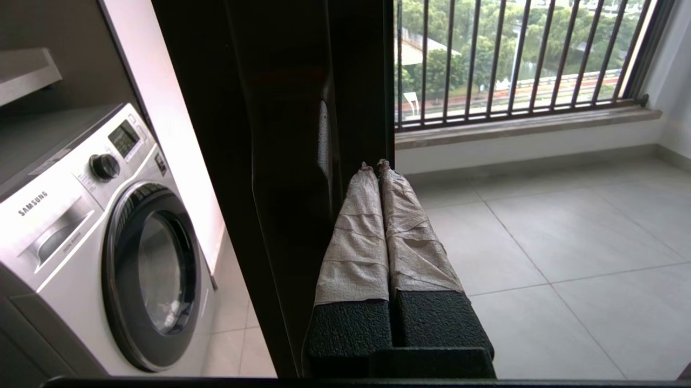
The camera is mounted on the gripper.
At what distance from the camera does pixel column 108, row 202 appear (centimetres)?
71.1 cm.
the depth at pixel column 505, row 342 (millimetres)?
1327 mm.
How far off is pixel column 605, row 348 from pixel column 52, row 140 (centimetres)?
180.2 cm.
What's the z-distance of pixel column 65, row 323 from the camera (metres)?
0.577 m.
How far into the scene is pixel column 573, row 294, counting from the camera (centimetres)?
150.1 cm.
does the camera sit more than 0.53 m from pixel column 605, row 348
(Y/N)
Y.
